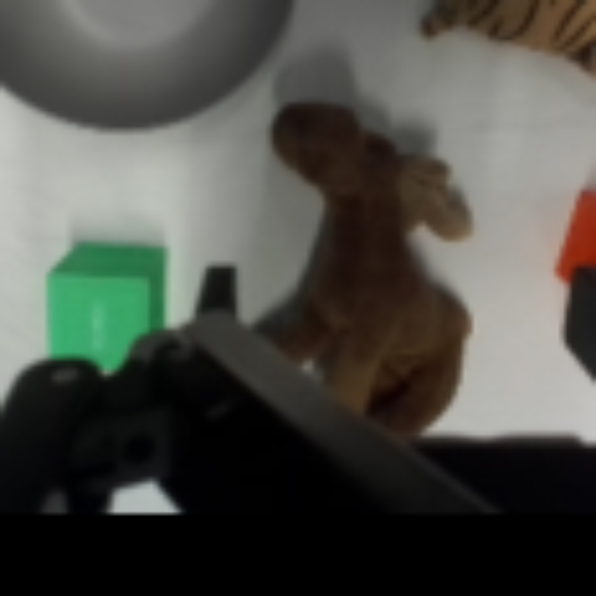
Q: Estimate the extra distance from the camera to point x=480, y=362 compared with point x=567, y=69. Measure in millimeters.
A: Approximately 71 millimeters
Q: Estimate the extra distance from the camera to point x=480, y=387 compared with point x=100, y=74. Measure in millimeters.
A: Approximately 105 millimeters
Q: the depth at point x=464, y=48? Measure in millimeters.
A: Approximately 332 millimeters
Q: distance camera point x=166, y=192
Measure in millimeters.
A: Approximately 361 millimeters
Q: Estimate the camera's range to point x=120, y=105. Measure in millimeters.
A: Approximately 300 millimeters
